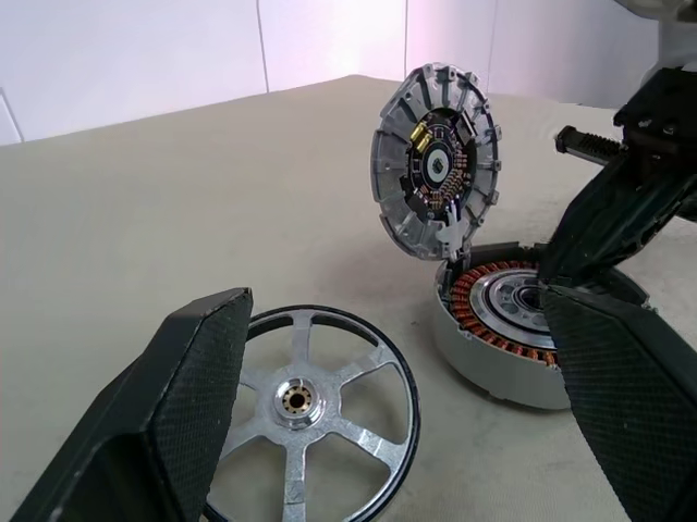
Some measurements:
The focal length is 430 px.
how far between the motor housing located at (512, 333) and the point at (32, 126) 63.0 cm.
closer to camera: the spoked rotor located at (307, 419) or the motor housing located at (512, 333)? The spoked rotor.
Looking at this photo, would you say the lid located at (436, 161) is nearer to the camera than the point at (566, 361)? Nope.
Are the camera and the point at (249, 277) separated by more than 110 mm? Yep.
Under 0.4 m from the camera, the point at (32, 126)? Nope.
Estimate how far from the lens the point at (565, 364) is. 9.2 cm.
